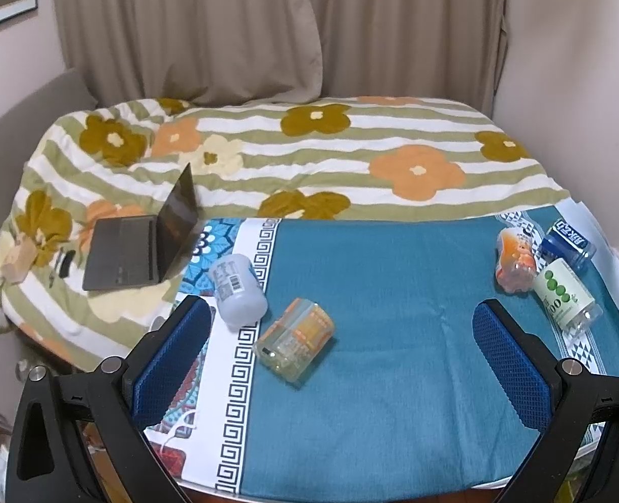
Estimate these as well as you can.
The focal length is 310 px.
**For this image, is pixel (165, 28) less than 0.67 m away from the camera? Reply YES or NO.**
NO

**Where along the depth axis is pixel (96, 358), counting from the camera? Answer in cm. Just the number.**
56.8

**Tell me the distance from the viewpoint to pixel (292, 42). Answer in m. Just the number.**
1.086

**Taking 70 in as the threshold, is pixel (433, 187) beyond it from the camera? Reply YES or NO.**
NO

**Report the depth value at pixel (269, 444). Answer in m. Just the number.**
0.285

